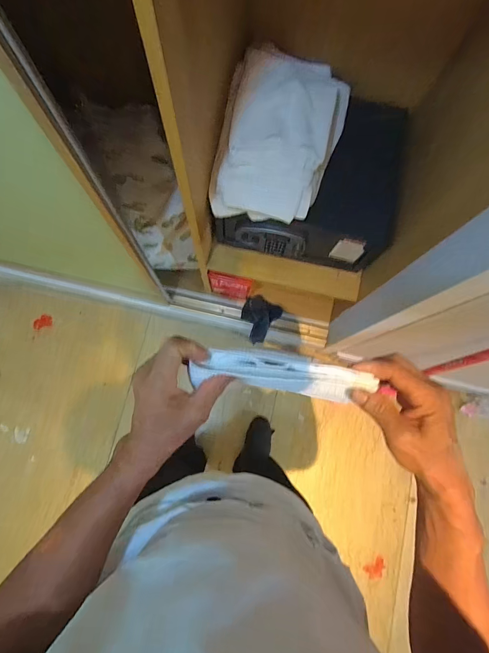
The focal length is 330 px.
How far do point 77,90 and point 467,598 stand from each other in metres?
1.029

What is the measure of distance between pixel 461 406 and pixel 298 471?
64.0cm

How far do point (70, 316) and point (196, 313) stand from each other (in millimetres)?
479

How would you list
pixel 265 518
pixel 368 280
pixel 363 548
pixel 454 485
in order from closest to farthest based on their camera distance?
1. pixel 454 485
2. pixel 265 518
3. pixel 368 280
4. pixel 363 548

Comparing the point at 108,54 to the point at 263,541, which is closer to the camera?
the point at 263,541

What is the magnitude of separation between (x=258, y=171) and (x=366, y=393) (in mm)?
539

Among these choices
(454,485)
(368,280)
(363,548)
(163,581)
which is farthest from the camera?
(363,548)

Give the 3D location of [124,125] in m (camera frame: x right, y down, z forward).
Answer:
(-0.291, -0.486, 0.801)

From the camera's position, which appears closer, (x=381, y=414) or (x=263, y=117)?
(x=381, y=414)

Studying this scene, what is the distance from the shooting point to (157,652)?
0.176 m

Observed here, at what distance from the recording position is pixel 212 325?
1.197 m

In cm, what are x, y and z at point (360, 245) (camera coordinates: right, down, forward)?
(28.8, -20.2, 83.1)

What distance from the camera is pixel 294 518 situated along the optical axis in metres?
0.392

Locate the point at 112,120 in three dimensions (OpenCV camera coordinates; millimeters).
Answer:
(-315, -488, 786)

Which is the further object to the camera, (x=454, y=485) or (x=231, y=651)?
(x=454, y=485)

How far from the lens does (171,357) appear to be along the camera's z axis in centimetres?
27.8

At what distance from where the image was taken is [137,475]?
29.0 cm

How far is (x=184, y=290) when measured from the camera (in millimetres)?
1156

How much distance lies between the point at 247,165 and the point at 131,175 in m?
0.358

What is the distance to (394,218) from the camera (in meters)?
0.785

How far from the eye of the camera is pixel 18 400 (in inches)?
44.74

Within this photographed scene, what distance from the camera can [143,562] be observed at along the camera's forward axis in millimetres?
257

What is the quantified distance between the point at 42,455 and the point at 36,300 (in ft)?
1.848
